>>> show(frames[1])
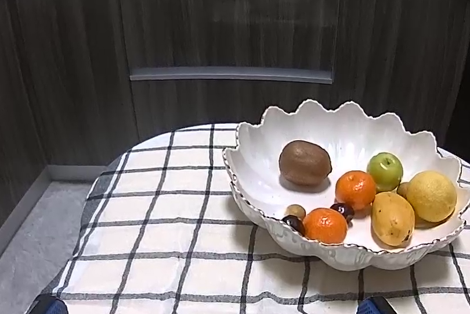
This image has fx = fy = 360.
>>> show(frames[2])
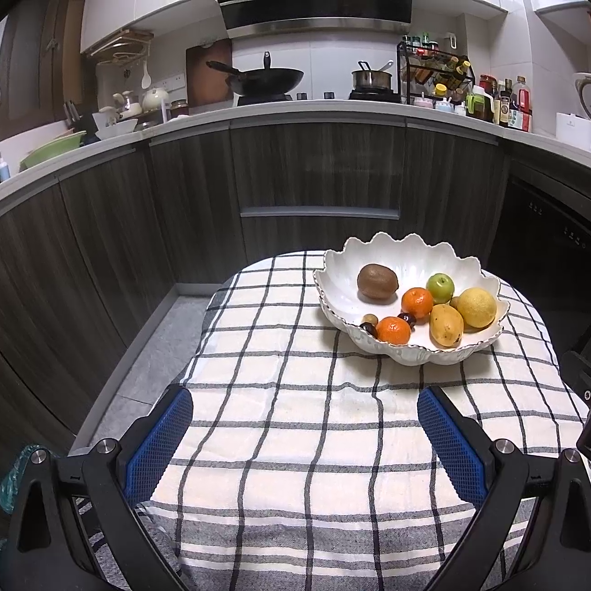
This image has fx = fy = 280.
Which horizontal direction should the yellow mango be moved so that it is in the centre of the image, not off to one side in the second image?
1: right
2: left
2
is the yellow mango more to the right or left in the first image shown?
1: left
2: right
2
